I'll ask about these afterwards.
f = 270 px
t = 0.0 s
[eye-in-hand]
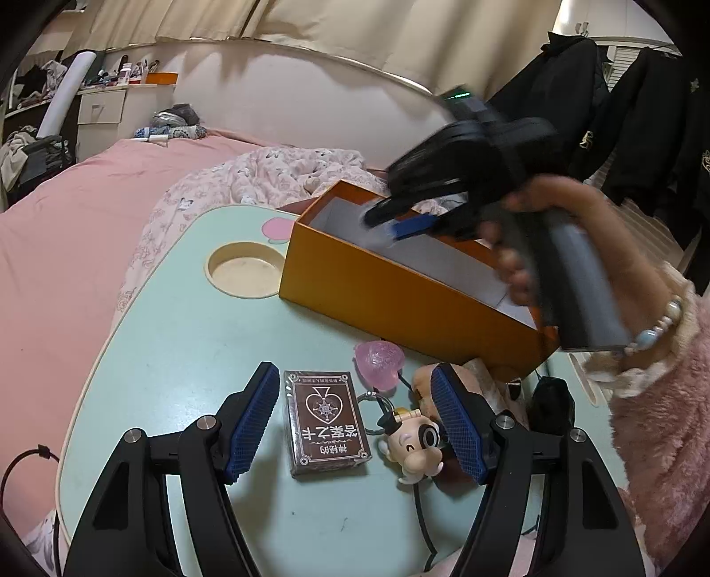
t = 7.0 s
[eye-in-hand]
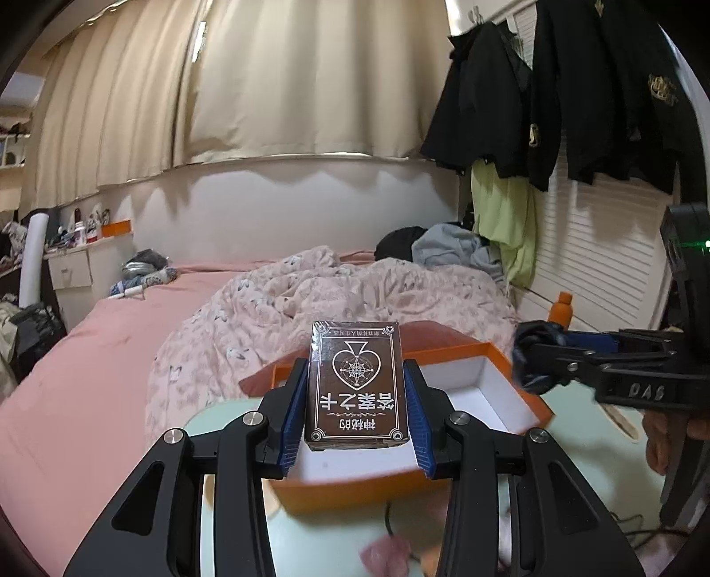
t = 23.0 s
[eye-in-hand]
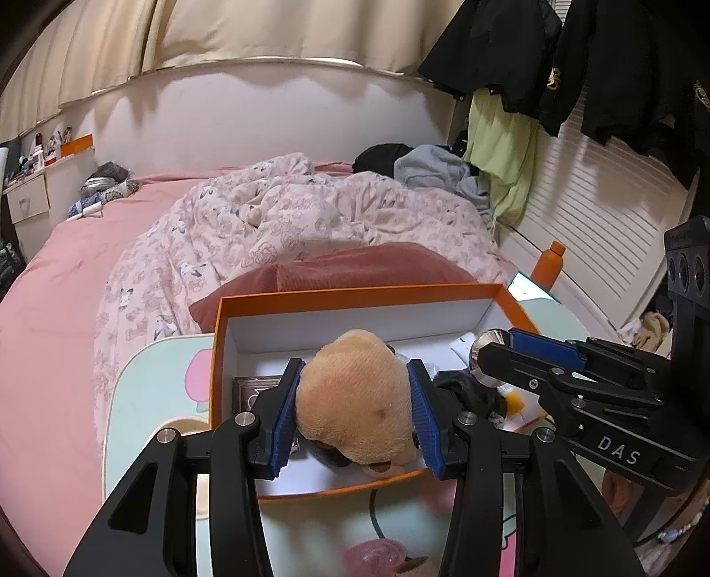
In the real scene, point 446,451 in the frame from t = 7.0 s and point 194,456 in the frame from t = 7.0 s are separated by 2.9 inches, point to point.
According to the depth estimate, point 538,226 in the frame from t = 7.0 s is 32.8 inches from the camera.
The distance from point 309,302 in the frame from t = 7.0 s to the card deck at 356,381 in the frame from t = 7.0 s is 20.4 inches.
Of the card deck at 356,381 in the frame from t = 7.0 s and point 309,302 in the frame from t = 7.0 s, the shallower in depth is the card deck at 356,381 in the frame from t = 7.0 s.
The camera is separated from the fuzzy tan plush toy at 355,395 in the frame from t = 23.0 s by 3.7 inches.
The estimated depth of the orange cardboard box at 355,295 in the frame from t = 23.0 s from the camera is 7.8 inches.
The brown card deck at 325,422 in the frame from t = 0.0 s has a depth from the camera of 5.1 inches.
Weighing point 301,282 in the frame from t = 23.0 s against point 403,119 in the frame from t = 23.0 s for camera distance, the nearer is point 301,282 in the frame from t = 23.0 s.
